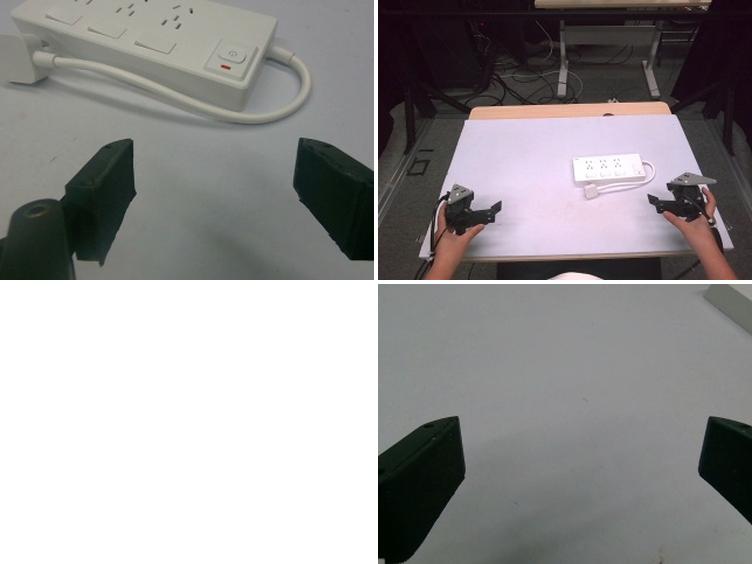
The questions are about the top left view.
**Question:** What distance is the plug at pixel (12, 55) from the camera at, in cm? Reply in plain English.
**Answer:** In camera coordinates, the plug at pixel (12, 55) has a depth of 19 cm.

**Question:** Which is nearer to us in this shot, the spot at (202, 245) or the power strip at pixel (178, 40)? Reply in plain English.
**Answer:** In the comparison between the spot at (202, 245) and the power strip at pixel (178, 40), the closer to the camera is the spot at (202, 245).

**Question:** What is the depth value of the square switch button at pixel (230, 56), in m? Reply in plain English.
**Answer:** The camera is separated from the square switch button at pixel (230, 56) by 0.18 m.

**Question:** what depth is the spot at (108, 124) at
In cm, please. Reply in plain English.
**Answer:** The z-distance from the camera to the spot at (108, 124) is 18 cm.

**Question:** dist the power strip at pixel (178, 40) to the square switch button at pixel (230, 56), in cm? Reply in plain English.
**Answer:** The segment joining the power strip at pixel (178, 40) and the square switch button at pixel (230, 56) has a length of 4 cm.

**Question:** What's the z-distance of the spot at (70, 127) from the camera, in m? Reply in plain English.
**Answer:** The depth of the spot at (70, 127) is 0.18 m.

